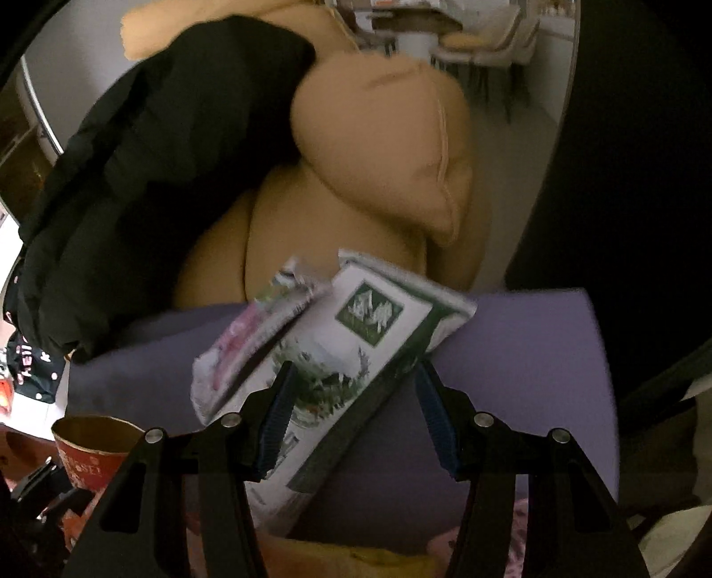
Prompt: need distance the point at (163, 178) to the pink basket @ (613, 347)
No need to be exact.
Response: Can't see any pink basket.

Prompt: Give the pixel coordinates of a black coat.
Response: (134, 178)

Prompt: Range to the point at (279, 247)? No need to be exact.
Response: Around 0.27 metres.

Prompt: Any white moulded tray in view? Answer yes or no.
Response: No.

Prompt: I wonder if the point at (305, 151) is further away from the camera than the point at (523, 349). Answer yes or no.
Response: Yes.

